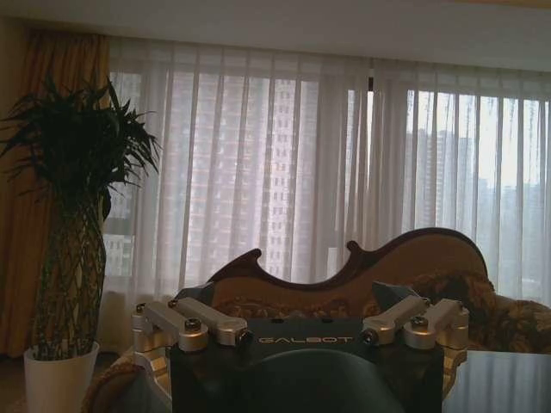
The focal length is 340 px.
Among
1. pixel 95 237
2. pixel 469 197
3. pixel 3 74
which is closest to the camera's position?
pixel 95 237

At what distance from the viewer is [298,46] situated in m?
2.389

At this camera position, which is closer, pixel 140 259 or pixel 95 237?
pixel 95 237

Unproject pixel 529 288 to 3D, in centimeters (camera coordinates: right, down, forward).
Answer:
(195.8, 61.7, 262.6)

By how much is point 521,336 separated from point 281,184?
5.524 feet

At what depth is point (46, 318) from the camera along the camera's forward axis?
65.58 inches

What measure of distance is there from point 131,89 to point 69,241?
1.346 m

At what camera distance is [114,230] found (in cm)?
250.8

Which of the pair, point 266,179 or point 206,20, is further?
point 266,179

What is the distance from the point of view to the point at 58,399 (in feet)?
5.336

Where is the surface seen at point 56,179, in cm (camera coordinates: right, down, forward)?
(-111.5, -15.3, 169.2)

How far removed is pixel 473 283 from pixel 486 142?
1502 millimetres

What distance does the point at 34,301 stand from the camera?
2.266 meters

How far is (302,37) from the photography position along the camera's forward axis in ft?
7.392

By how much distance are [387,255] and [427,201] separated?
0.922 m

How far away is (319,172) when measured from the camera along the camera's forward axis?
2587 mm

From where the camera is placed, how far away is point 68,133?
64.86 inches

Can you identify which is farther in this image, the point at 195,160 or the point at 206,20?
the point at 195,160

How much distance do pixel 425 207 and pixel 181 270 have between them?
6.313ft

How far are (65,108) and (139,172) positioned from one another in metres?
0.867

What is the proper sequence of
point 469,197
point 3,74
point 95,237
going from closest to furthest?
point 95,237, point 3,74, point 469,197

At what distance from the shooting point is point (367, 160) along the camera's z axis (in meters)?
2.627

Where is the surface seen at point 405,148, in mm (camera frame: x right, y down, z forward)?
(1005, -482, 2658)
